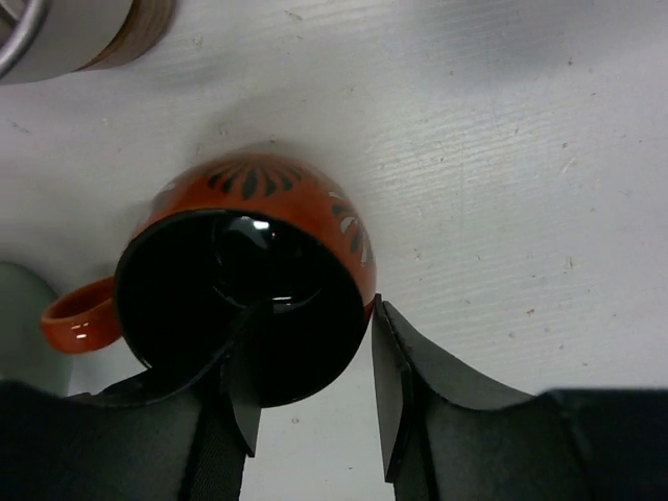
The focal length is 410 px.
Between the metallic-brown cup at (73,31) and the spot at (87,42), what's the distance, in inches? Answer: about 0.4 in
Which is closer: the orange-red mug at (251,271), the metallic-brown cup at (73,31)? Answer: the metallic-brown cup
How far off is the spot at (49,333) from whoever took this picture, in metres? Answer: about 0.123 m
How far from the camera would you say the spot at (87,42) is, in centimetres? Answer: about 9.4 cm
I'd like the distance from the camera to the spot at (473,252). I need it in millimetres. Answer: about 181 mm
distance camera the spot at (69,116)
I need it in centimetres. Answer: about 14.5 cm
